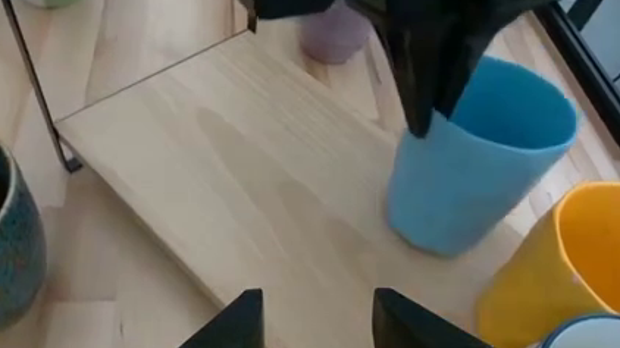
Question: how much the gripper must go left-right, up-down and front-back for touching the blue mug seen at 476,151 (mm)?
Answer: 91 right, 5 up, 147 forward

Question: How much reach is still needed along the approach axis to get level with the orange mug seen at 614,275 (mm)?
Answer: 146

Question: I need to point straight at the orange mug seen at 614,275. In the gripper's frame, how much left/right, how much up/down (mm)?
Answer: 181 right, 66 down

